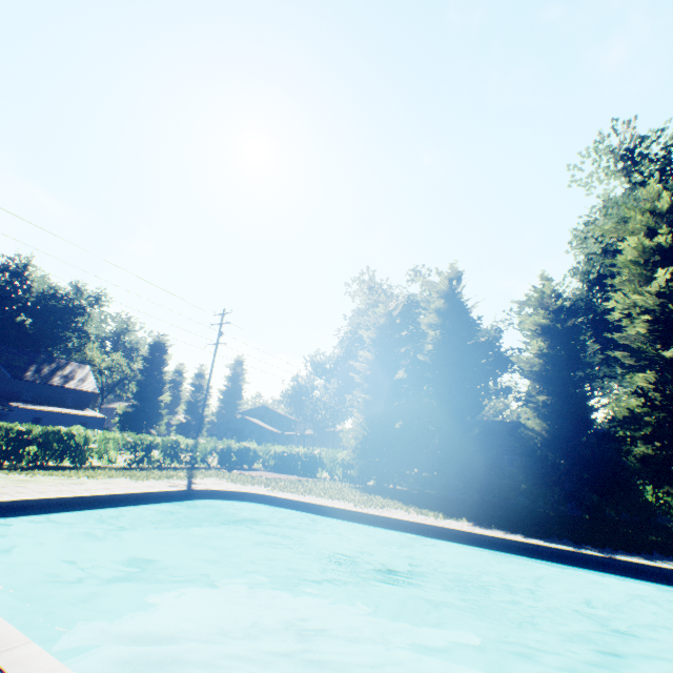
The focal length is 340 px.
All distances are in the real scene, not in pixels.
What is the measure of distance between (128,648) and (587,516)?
60.5 feet

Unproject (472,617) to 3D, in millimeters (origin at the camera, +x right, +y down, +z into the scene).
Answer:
(3756, 7759, 9281)

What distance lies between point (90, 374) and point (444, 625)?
5942 centimetres

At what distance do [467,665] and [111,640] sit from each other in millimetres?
8475

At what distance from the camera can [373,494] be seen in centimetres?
1614

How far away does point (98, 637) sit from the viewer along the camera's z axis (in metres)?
8.27

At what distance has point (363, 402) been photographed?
20.0 m

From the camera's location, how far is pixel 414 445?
20.2m

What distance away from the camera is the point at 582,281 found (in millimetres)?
25344

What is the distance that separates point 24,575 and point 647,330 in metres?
24.4

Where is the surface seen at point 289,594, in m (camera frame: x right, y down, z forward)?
(-1.58, 8.72, 11.37)

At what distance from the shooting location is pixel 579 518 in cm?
1472

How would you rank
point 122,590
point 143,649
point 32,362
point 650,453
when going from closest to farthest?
point 143,649 < point 122,590 < point 650,453 < point 32,362

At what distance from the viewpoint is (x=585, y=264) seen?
24.6 m

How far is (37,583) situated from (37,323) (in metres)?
56.9

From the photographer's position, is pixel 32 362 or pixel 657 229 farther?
pixel 32 362

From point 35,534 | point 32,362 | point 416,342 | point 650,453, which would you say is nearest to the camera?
point 35,534

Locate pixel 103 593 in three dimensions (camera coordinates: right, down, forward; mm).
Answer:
(-7014, 7742, 10133)

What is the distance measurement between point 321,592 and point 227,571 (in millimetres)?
3956

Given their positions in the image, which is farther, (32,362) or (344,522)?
(32,362)

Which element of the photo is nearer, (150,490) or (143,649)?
(143,649)

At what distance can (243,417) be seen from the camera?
215ft

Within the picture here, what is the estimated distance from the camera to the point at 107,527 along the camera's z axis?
10.4m
